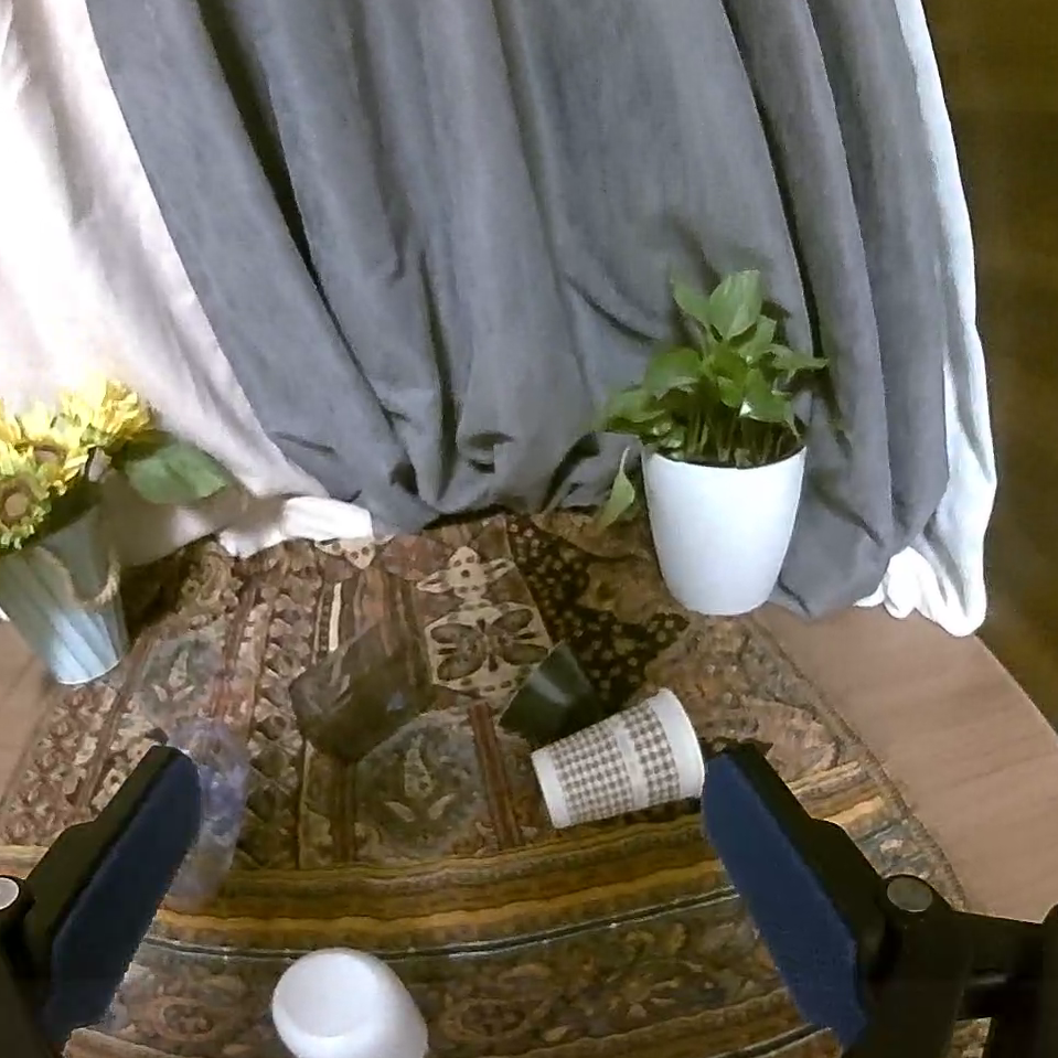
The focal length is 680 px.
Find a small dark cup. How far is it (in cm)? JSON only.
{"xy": [548, 694], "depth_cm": 44.6}
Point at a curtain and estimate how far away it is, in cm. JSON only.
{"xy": [386, 192], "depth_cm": 52.1}
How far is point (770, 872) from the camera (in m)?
0.080
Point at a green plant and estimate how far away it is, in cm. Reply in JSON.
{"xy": [722, 456], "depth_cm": 49.9}
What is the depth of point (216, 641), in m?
0.642
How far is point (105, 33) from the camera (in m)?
0.443
